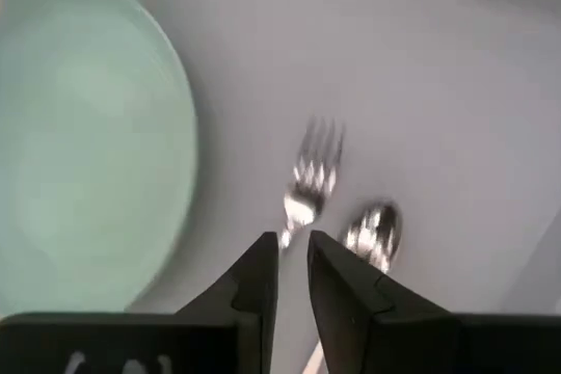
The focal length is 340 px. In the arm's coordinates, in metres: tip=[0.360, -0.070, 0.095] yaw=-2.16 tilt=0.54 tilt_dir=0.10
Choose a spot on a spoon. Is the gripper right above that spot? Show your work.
Spoon: at (371, 237)
Spot straight below the gripper: (339, 229)
Offset right in the picture ≈ 0.018 m
Offset up in the picture ≈ -0.004 m
Picture right, in the arm's axes = (cos(yaw), sin(yaw)) = (cos(-2.16), sin(-2.16)) = (-0.556, -0.831)
Picture up, in the arm's axes = (-sin(yaw), cos(yaw)) = (0.831, -0.556)
Move = offset right × picture right + offset up × picture up = 0.018 × (-0.556, -0.831) + (-0.004) × (0.831, -0.556) = (-0.013, -0.013) m
Target = tip + move = (0.360, -0.070) + (-0.013, -0.013) = (0.347, -0.083) m
Distance to move = √((-0.013)² + (-0.013)²) = 0.018 m
Lined up (within 0.02 m)? 0.018 < 0.02, so yes
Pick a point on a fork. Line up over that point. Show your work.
Fork: at (311, 187)
Spot straight below the gripper: (339, 229)
Offset right in the picture ≈ -0.017 m
Offset up in the picture ≈ 0.026 m
Picture right, in the arm's axes = (cos(yaw), sin(yaw)) = (cos(-2.16), sin(-2.16)) = (-0.556, -0.831)
Picture up, in the arm's axes = (-sin(yaw), cos(yaw)) = (0.831, -0.556)
Move = offset right × picture right + offset up × picture up = -0.017 × (-0.556, -0.831) + 0.026 × (0.831, -0.556) = (0.031, 0.000) m
Target = tip + move = (0.360, -0.070) + (0.031, 0.000) = (0.391, -0.070) m
Distance to move = √(0.031² + 0.000²) = 0.031 m
Lined up already (within 0.02 m)? 0.031 ≥ 0.02, so no
